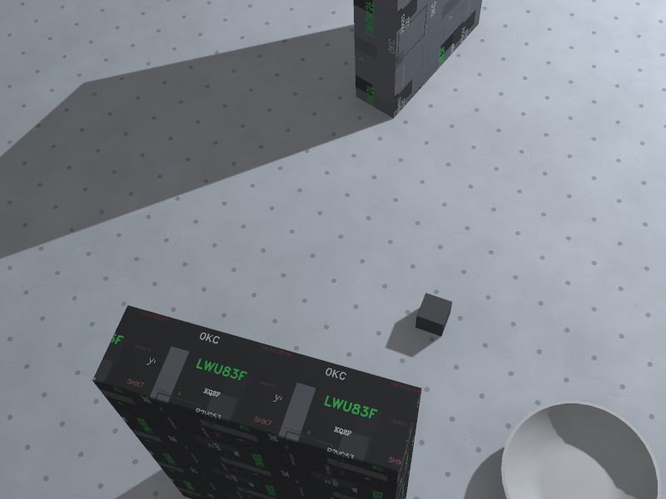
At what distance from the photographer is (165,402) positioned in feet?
1.795

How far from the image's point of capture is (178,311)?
36.23 inches

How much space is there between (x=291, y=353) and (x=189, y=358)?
66 mm

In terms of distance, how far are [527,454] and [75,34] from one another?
2.465 ft

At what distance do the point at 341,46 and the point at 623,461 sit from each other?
58.7cm

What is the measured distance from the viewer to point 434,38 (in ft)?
3.280

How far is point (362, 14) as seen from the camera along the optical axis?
3.015 feet

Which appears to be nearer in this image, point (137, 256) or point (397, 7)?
point (397, 7)

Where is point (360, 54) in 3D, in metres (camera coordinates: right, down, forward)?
(0.031, -0.217, 0.976)

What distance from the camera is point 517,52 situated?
1.073 m

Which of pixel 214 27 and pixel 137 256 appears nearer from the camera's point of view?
pixel 137 256

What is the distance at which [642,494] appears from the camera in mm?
793

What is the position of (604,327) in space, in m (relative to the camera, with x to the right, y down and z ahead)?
(0.277, 0.079, 0.893)

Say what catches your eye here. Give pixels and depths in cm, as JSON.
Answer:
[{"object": "box", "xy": [256, 415], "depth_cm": 54.0}]

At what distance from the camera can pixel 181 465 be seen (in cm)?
70.3

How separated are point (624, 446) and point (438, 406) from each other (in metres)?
0.176

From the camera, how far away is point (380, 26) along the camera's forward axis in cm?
91.4

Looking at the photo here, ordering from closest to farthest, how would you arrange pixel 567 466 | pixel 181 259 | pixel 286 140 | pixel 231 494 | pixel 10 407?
pixel 231 494 → pixel 567 466 → pixel 10 407 → pixel 181 259 → pixel 286 140
